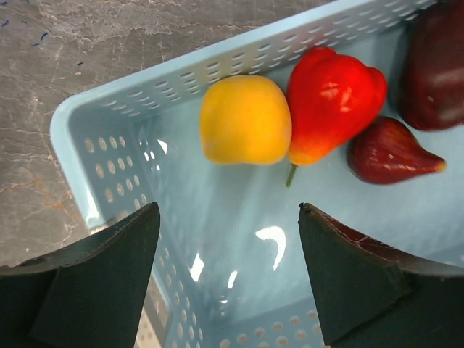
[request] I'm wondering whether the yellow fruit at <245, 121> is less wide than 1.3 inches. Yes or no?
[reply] No.
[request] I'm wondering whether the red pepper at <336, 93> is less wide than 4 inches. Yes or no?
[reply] Yes.
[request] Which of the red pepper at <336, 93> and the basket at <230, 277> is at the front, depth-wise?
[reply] The red pepper.
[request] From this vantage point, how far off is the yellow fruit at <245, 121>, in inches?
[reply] 6.5 inches.
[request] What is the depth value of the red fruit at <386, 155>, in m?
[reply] 0.192 metres.
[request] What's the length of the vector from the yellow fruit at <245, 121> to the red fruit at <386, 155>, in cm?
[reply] 10.3 centimetres.
